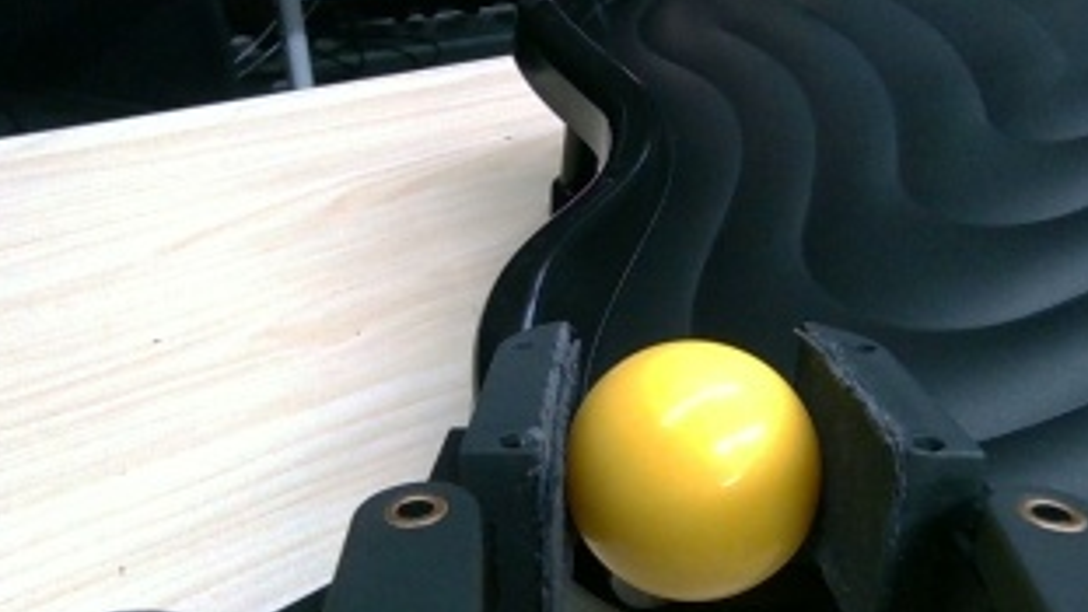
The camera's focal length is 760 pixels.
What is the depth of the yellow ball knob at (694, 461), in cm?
9.1
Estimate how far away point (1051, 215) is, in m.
0.158
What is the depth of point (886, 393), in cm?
8.4
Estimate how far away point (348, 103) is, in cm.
40.6
